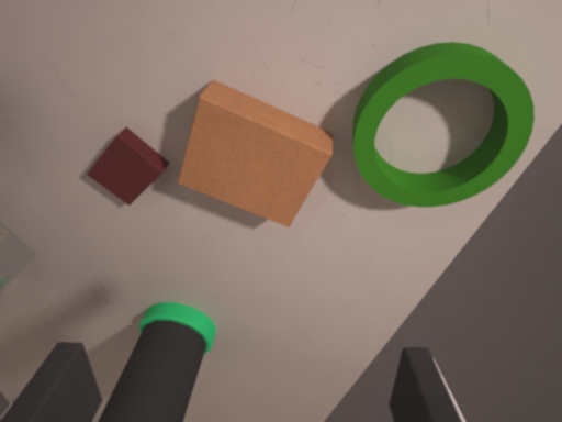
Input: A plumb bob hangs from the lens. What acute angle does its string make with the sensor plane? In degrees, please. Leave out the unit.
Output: 51
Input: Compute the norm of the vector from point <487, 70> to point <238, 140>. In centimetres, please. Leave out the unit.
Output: 15
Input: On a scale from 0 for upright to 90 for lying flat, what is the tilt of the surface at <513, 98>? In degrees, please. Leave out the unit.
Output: 90
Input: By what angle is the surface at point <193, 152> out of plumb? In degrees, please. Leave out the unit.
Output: 90
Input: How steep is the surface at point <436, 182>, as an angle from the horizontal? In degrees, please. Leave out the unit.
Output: 90
